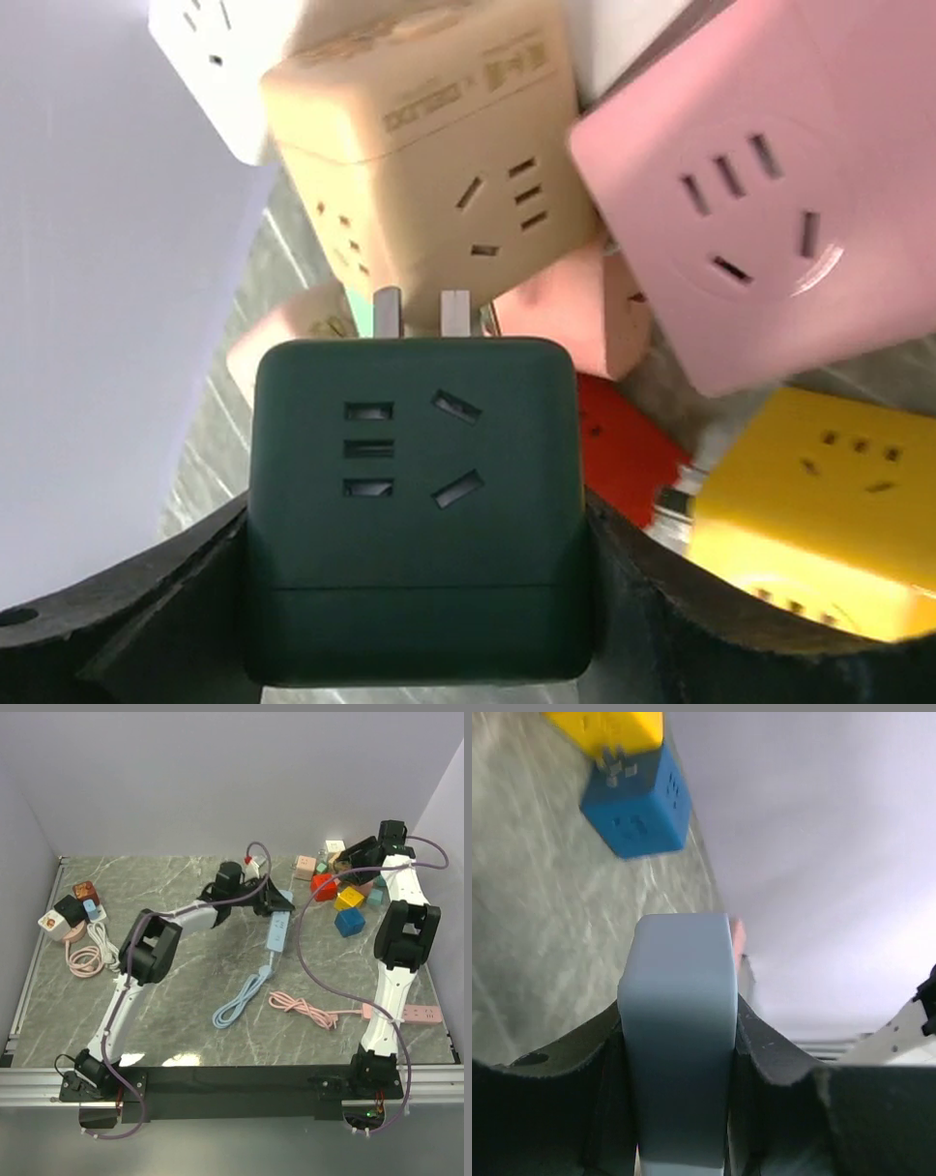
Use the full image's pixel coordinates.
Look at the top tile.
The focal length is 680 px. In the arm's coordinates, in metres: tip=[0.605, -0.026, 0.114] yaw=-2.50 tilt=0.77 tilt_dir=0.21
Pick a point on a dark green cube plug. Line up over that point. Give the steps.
Dark green cube plug: pixel (413, 457)
Where the gripper would land: (588, 377)
Error right in the picture ≈ 0.018 m (measured parallel to the ground, though from here the point appears left of the landing spot)
Error up in the picture ≈ 0.030 m (measured parallel to the ground, though from here the point appears below the landing spot)
Picture right, in the arm's axes = (cos(yaw), sin(yaw)) = (cos(-2.50), sin(-2.50)) = (-0.801, -0.598)
Picture up, in the arm's axes = (-sin(yaw), cos(yaw)) = (0.598, -0.801)
Move = error right × picture right + error up × picture up = 0.018 × (-0.801, -0.598) + 0.030 × (0.598, -0.801) = (0.004, -0.035) m
Goal = tip + move = (0.605, -0.026) + (0.004, -0.035) = (0.609, -0.061) m
Distance to move = √(0.004² + (-0.035)²) = 0.035 m
Lined up already (within 0.02 m)? 0.035 ≥ 0.02, so no
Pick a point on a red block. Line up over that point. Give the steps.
Red block: pixel (624, 450)
Where the gripper would land: (588, 377)
Error right in the picture ≈ 0.012 m
Error up in the picture ≈ -0.023 m
Picture right, in the arm's axes = (cos(yaw), sin(yaw)) = (cos(-2.50), sin(-2.50)) = (-0.801, -0.598)
Picture up, in the arm's axes = (-sin(yaw), cos(yaw)) = (0.598, -0.801)
Move = error right × picture right + error up × picture up = 0.012 × (-0.801, -0.598) + (-0.023) × (0.598, -0.801) = (-0.023, 0.011) m
Goal = tip + move = (0.605, -0.026) + (-0.023, 0.011) = (0.582, -0.015) m
Distance to move = √((-0.023)² + 0.011²) = 0.025 m
Lined up already (within 0.02 m)? 0.025 ≥ 0.02, so no
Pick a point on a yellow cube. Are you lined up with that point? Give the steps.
Yellow cube: pixel (831, 502)
Where the gripper would land: (588, 377)
Error right in the picture ≈ 0.069 m
Error up in the picture ≈ 0.005 m (measured parallel to the ground, though from here the point appears below the landing spot)
Picture right, in the arm's axes = (cos(yaw), sin(yaw)) = (cos(-2.50), sin(-2.50)) = (-0.801, -0.598)
Picture up, in the arm's axes = (-sin(yaw), cos(yaw)) = (0.598, -0.801)
Move = error right × picture right + error up × picture up = 0.069 × (-0.801, -0.598) + 0.005 × (0.598, -0.801) = (-0.052, -0.045) m
Goal = tip + move = (0.605, -0.026) + (-0.052, -0.045) = (0.553, -0.071) m
Distance to move = √((-0.052)² + (-0.045)²) = 0.069 m
Lined up (within 0.02 m)? 0.069 ≥ 0.02, so no
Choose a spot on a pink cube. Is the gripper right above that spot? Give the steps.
Pink cube: pixel (762, 192)
Where the gripper would land: (588, 377)
Error right in the picture ≈ 0.045 m
Error up in the picture ≈ 0.066 m
Picture right, in the arm's axes = (cos(yaw), sin(yaw)) = (cos(-2.50), sin(-2.50)) = (-0.801, -0.598)
Picture up, in the arm's axes = (-sin(yaw), cos(yaw)) = (0.598, -0.801)
Move = error right × picture right + error up × picture up = 0.045 × (-0.801, -0.598) + 0.066 × (0.598, -0.801) = (0.003, -0.080) m
Goal = tip + move = (0.605, -0.026) + (0.003, -0.080) = (0.608, -0.106) m
Distance to move = √(0.003² + (-0.080)²) = 0.080 m
Lined up (within 0.02 m)? 0.080 ≥ 0.02, so no
